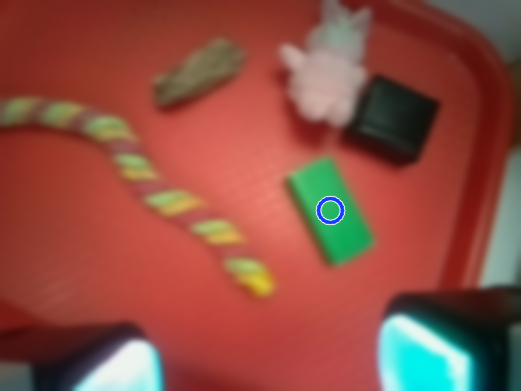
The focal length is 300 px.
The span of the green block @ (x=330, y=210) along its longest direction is 6.0 cm.
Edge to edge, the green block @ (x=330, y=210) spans 3.1 cm.
